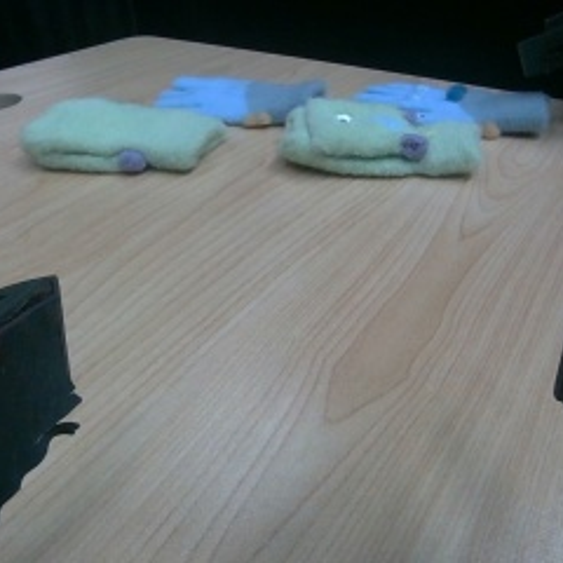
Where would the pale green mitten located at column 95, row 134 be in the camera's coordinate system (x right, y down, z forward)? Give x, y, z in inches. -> (-3.9, -3.4, 11.7)
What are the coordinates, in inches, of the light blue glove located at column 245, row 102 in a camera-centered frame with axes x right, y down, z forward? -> (-0.5, -5.1, 14.3)
